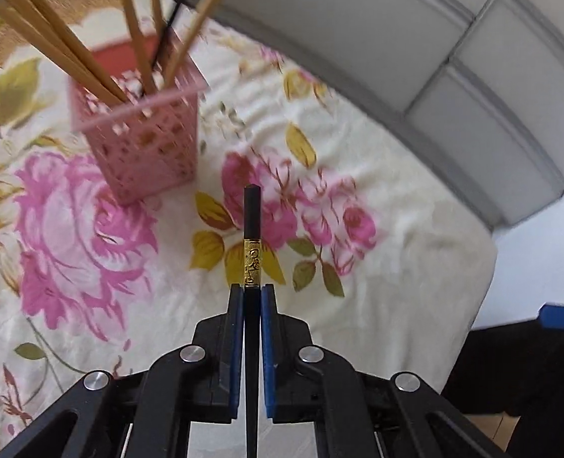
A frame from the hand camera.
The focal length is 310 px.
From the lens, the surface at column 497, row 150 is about 60.3 centimetres away.
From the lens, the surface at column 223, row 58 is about 28.3 centimetres away.
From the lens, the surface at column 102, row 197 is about 20.0 centimetres away.
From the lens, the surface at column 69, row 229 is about 18.4 centimetres away.
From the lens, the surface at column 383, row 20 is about 55.6 centimetres away.
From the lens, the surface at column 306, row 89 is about 29.1 centimetres away.
